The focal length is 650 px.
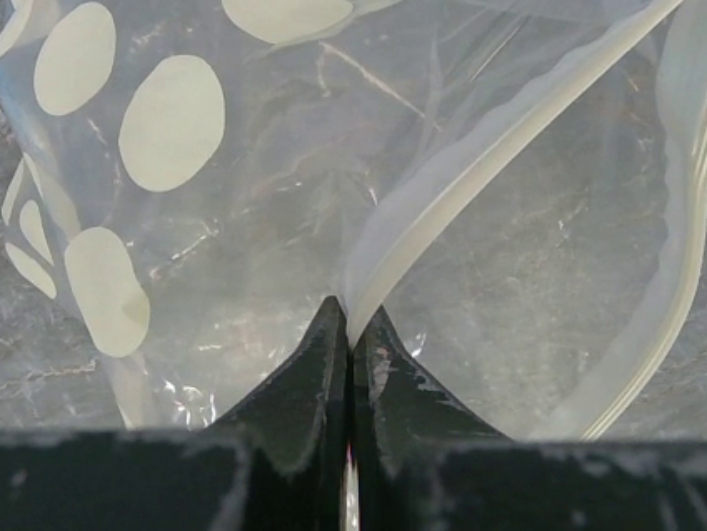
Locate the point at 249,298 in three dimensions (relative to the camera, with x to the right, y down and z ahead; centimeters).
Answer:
(-4.8, 1.5, 30.3)

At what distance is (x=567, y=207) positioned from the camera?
0.30m

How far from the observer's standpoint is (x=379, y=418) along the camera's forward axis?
0.273 ft

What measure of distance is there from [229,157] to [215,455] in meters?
0.27

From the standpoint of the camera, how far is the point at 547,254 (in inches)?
11.90

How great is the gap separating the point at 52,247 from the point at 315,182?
0.410 feet

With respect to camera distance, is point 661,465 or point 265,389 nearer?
point 661,465

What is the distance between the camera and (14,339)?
0.31 m

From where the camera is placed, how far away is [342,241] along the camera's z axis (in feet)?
0.96

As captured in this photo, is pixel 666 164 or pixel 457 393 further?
pixel 457 393

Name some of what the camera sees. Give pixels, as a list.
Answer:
- zipper (544, 119)

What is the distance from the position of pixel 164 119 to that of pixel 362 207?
0.311 ft

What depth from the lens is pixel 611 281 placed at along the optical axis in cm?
30.5

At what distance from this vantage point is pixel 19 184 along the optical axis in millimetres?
294

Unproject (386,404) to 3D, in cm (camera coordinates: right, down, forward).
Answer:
(0.4, 1.9, 8.8)

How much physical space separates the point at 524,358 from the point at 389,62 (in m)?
0.15

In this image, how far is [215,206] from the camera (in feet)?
0.96
